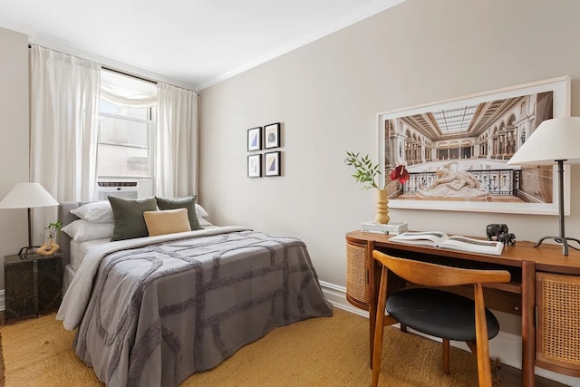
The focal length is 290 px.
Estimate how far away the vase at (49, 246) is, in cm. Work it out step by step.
Opposite edges: (38, 254), (54, 239)
True size ≈ 19.4 cm
Size in pixels = √((54 - 38)² + (254 - 239)²) = 22 px
Distance from the camera = focal length × true size / size in pixels = 290 × 19.4 / 22 = 255.7 cm
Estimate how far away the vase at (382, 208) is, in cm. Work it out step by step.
Opposite edges: (382, 188), (382, 224)
True size ≈ 25.6 cm
Size in pixels = 224 - 188 = 36 px
Distance from the camera = focal length × true size / size in pixels = 290 × 25.6 / 36 = 206.2 cm
